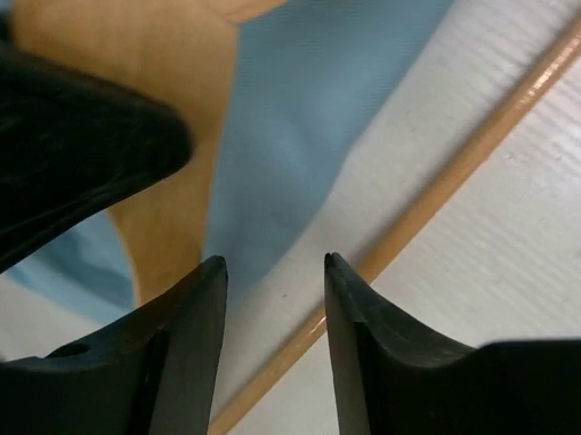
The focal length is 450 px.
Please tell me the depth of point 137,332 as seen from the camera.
about 85 mm

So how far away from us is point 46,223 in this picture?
about 96 mm

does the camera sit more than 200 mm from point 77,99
no

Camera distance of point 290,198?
about 193 mm

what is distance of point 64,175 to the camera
about 93 mm

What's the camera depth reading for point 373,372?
about 64 mm

